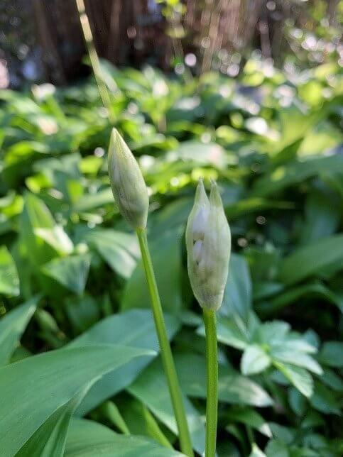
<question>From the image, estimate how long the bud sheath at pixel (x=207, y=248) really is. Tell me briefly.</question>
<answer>31 mm, roughly.</answer>
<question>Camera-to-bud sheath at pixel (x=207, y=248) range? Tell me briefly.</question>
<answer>Approximately 174 mm.</answer>
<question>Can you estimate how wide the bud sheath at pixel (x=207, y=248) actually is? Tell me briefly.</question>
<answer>About 10 mm across.</answer>
